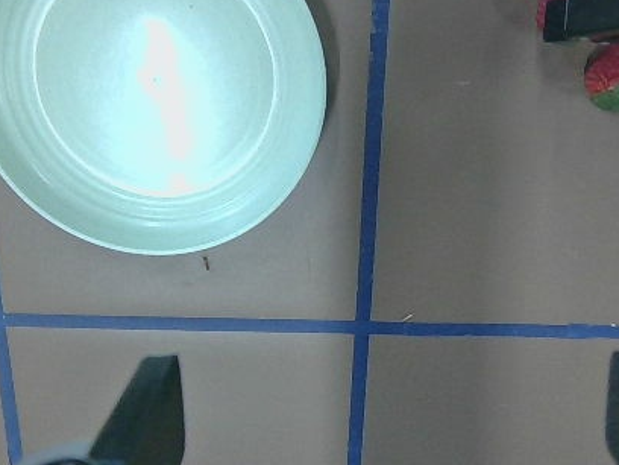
The strawberry at (612, 75) lies roughly 28.4 cm from the fingertips.
The lateral shift required before the jaws line up with the plate at (143, 75) is 13.0 cm left.
Along where the gripper points, the separation between its tips and the plate at (143, 75) is 25.6 cm.
As shown by the wrist cam, the gripper reaches the plate at (143, 75) in aim by moving up.
